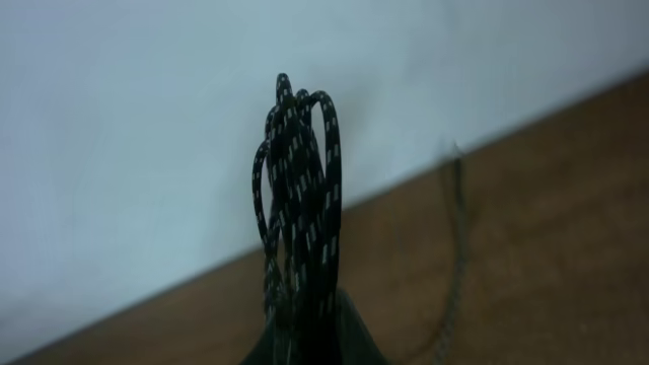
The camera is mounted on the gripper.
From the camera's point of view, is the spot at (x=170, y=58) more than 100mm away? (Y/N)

Y

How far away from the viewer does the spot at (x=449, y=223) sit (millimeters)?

around 330mm

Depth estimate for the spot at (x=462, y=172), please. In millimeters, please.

around 345mm

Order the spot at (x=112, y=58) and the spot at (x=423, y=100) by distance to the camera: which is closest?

the spot at (x=112, y=58)

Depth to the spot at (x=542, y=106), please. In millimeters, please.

around 320mm

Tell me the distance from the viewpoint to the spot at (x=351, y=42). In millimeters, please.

around 234mm

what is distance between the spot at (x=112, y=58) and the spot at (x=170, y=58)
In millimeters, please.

around 37mm

